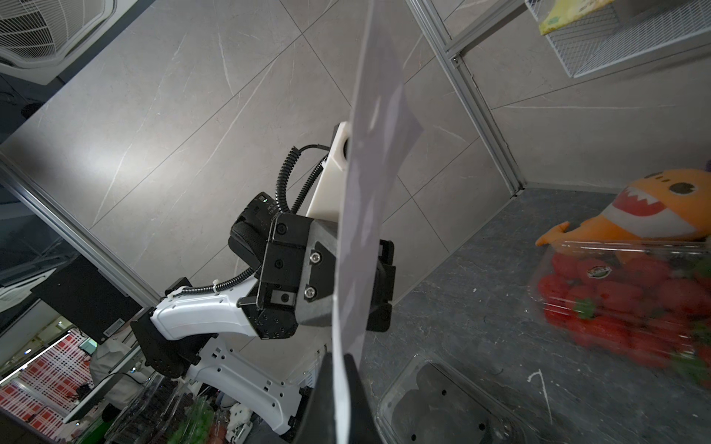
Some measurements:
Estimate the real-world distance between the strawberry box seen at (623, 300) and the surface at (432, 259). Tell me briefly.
Somewhere around 48.0 cm.
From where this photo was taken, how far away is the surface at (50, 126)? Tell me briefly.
57.6 cm or so.
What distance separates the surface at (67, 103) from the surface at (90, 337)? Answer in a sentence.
It comes to 57.9 cm.
